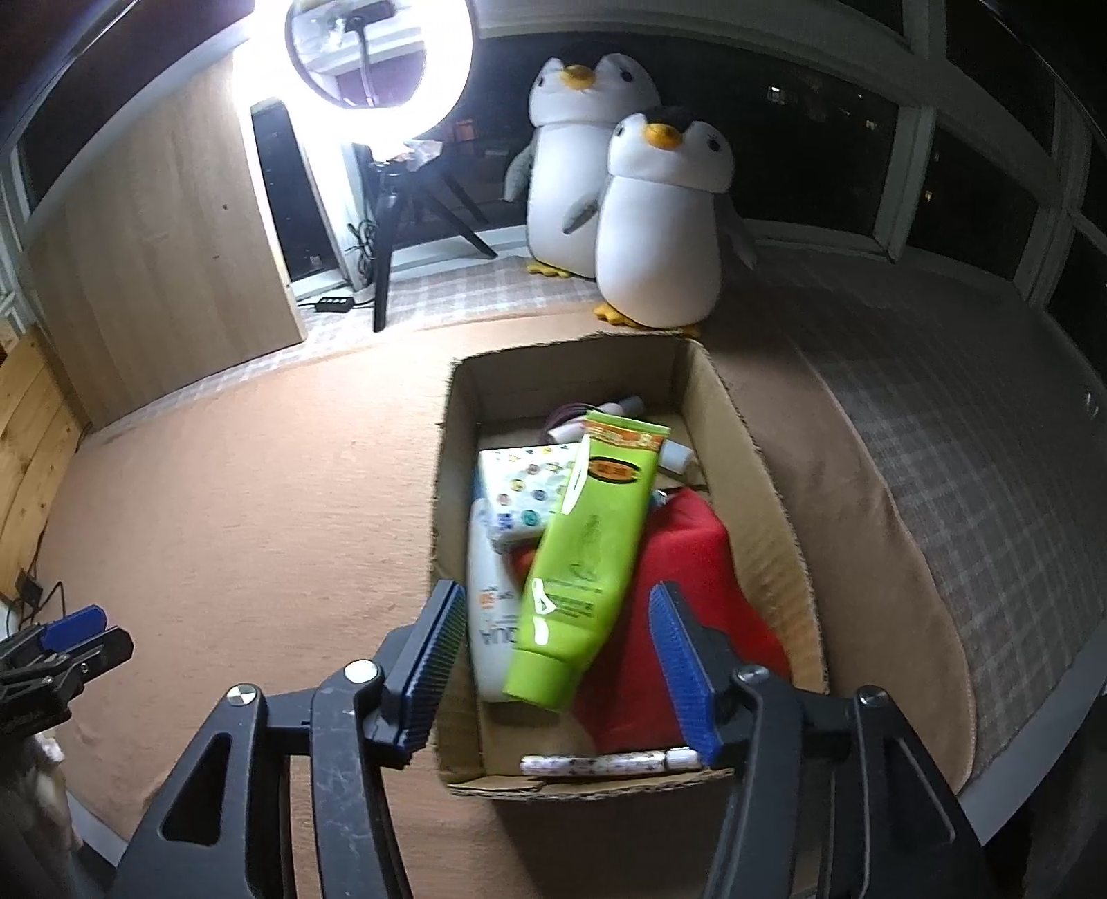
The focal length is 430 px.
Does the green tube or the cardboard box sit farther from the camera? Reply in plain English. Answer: The cardboard box is deeper.
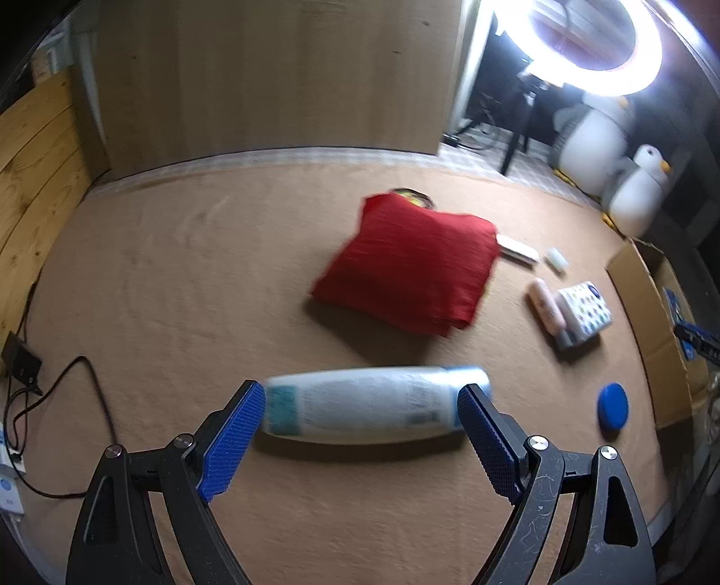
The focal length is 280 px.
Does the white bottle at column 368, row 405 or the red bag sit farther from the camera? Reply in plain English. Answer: The red bag is deeper.
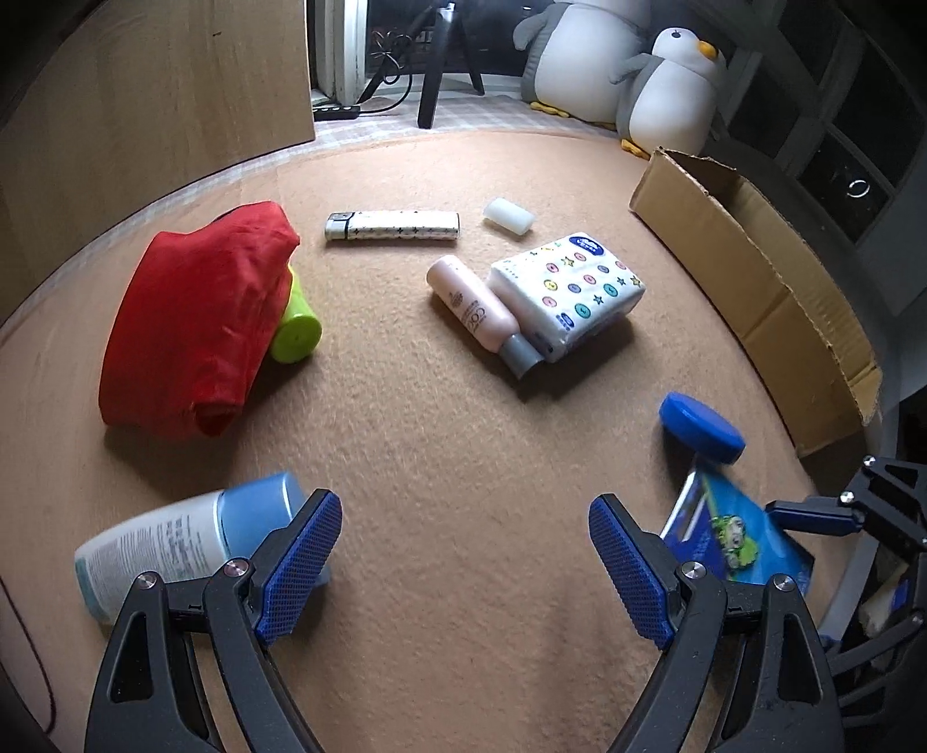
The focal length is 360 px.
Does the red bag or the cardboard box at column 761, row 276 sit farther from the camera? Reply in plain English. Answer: The cardboard box is deeper.
